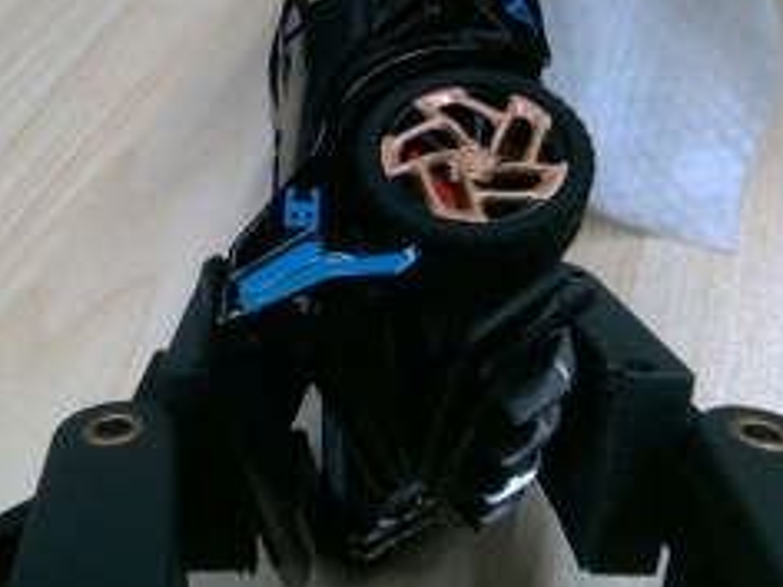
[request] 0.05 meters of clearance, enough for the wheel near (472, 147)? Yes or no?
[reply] Yes.
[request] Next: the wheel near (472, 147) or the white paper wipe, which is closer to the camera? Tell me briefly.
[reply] The wheel is closer to the camera.
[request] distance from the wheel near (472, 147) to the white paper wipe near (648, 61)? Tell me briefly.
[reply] About 0.099 meters apart.
